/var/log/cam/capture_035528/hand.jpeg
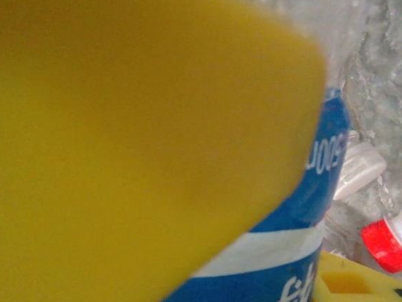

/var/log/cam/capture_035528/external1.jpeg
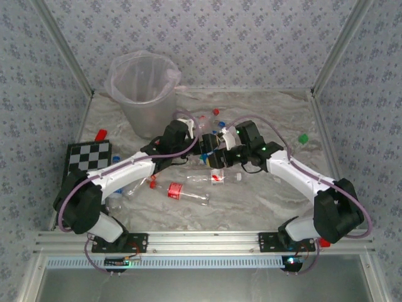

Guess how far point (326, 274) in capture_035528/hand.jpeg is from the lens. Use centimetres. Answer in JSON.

{"value_cm": 6.9}

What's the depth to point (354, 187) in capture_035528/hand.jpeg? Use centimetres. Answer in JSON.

{"value_cm": 17.0}

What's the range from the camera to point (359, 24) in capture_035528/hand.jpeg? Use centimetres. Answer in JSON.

{"value_cm": 22.5}

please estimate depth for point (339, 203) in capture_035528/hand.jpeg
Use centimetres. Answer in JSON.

{"value_cm": 20.5}

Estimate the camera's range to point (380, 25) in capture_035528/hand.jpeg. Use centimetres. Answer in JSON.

{"value_cm": 21.8}

